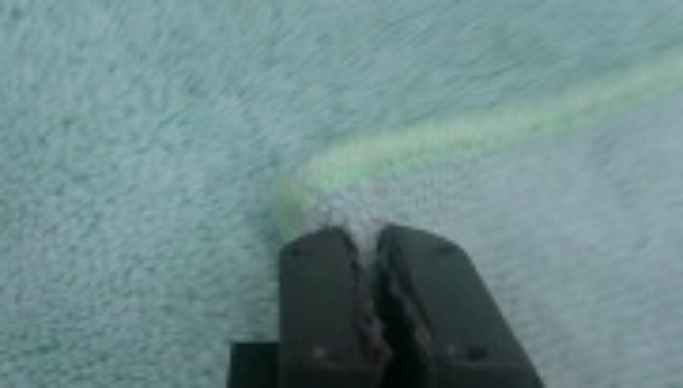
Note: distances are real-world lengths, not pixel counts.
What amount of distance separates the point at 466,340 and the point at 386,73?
0.158 feet

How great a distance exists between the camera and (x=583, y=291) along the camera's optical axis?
0.10 meters

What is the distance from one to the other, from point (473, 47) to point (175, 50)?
0.135 feet

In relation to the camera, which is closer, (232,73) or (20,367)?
(20,367)

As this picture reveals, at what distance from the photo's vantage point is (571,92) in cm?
11.2

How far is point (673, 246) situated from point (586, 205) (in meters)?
0.01

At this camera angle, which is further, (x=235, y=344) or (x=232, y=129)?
(x=232, y=129)

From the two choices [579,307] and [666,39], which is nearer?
[579,307]

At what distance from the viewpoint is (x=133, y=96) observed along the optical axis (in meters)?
0.11

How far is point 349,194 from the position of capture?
101mm

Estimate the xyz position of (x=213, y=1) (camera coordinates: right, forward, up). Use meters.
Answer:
(-0.018, 0.118, 0.027)

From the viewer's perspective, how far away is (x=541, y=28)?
0.12 meters

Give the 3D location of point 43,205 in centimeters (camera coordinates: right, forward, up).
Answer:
(-3.6, 9.8, -0.1)

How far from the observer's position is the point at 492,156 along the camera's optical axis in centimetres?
10.4

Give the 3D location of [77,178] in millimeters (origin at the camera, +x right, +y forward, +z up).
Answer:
(-33, 101, 2)

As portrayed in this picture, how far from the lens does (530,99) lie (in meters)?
0.11

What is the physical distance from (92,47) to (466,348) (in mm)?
69

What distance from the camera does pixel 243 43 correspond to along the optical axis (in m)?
0.12

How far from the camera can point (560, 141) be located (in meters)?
0.11

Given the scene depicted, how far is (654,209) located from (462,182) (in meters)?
0.02

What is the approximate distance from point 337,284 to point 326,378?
1.5cm
